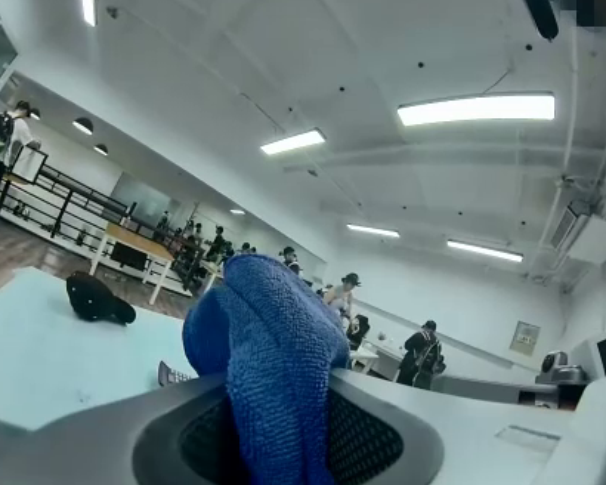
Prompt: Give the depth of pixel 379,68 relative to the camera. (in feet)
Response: Pixel 379,68 lies at roughly 7.1ft from the camera.

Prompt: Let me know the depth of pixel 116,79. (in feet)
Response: The distance from the camera to pixel 116,79 is 7.9ft.

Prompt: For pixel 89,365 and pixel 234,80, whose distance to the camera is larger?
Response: Between pixel 89,365 and pixel 234,80, the greater distance from the camera belongs to pixel 234,80.

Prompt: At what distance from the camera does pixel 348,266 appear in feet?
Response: Pixel 348,266 sits 20.5ft from the camera.

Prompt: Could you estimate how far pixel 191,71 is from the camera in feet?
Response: The z-distance from the camera to pixel 191,71 is 9.9ft.

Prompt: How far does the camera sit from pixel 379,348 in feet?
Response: Relative to the camera, pixel 379,348 sits at a depth of 14.3ft.

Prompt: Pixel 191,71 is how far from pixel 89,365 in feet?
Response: The vector from pixel 89,365 to pixel 191,71 has a length of 14.3ft.

